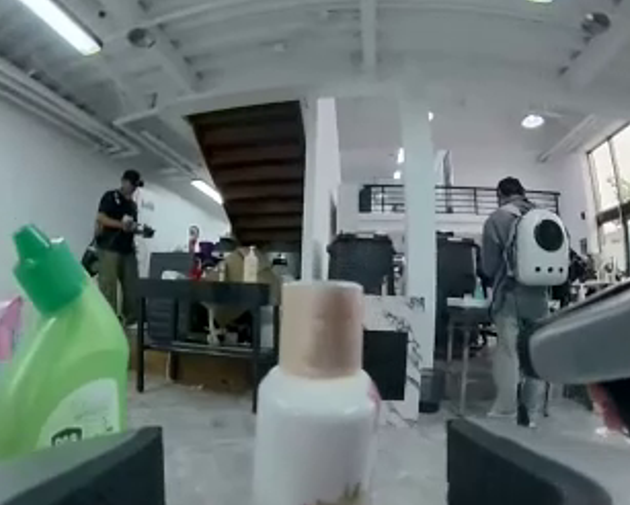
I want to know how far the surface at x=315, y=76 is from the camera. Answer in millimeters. I'd say 2729 millimeters.
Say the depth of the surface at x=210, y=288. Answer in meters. The depth is 2.103 meters.
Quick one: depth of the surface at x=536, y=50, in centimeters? It's about 224.1 centimeters away.
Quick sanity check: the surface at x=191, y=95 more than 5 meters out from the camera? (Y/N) N
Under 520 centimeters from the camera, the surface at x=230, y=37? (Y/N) Y
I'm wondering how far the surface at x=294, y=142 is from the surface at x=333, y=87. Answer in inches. Looks like 43.1 inches.
